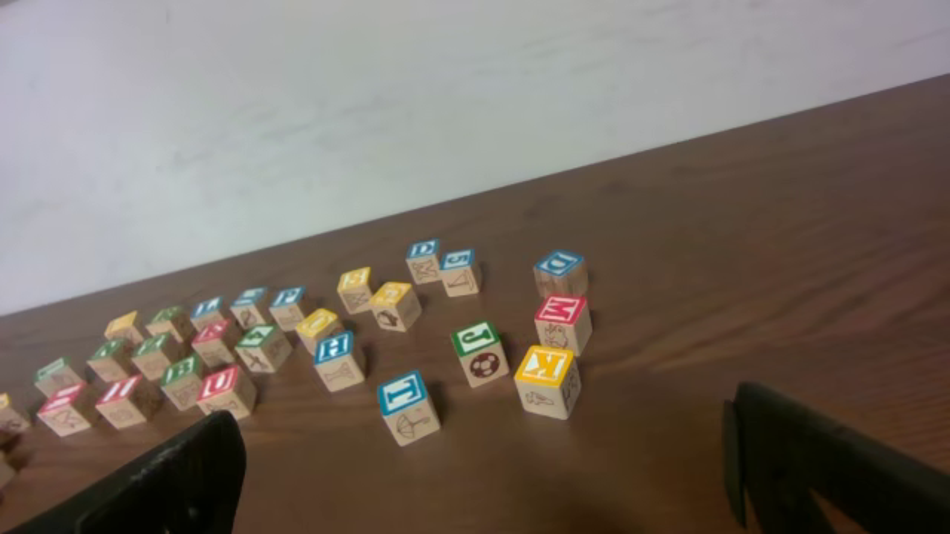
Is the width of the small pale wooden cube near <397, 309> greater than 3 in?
No.

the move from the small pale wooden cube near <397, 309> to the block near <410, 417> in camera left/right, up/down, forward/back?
0.9 in right, 2.3 in down, 4.0 in back.

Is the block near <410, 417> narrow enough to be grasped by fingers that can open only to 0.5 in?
No.

